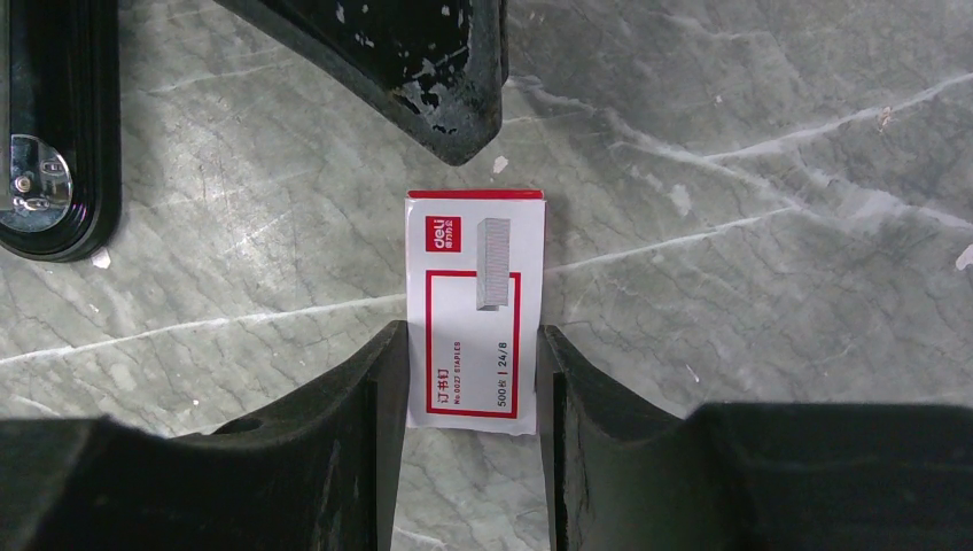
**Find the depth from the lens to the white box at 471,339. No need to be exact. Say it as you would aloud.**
six inches

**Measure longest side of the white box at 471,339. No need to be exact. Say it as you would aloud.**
three inches

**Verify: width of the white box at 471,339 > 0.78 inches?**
yes

